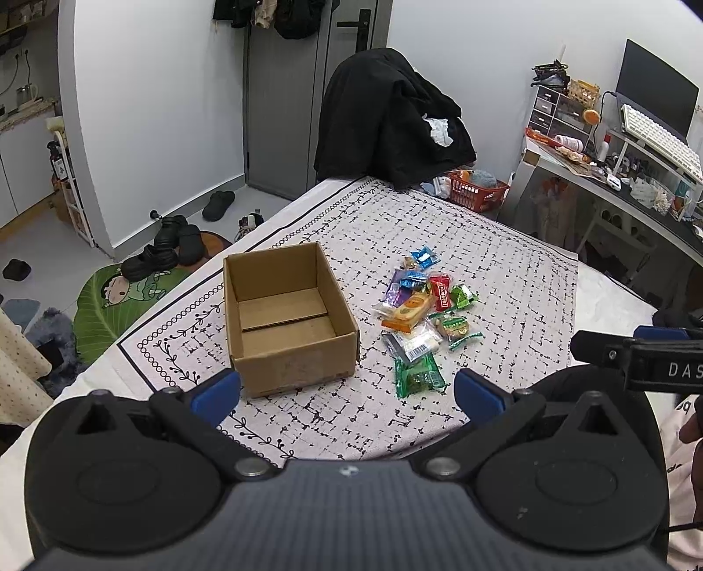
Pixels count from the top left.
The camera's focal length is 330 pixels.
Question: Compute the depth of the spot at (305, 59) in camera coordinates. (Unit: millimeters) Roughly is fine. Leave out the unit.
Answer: 1162

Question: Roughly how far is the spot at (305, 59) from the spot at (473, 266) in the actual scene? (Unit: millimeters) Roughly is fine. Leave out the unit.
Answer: 1197

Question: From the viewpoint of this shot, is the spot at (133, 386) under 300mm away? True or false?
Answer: false

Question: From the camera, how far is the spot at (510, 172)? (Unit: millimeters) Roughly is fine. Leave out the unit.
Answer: 1044

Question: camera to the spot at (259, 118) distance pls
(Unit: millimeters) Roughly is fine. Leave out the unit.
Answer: 1463

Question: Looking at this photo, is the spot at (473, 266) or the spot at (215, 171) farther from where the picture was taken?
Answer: spot at (215, 171)

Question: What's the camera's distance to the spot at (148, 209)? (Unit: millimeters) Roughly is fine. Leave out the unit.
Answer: 1239

